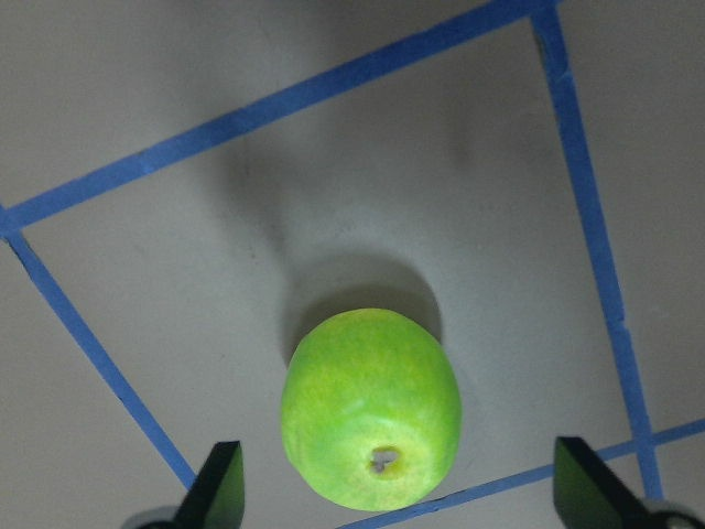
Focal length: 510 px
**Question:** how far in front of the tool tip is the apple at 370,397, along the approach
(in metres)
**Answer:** Close to 0.033 m.

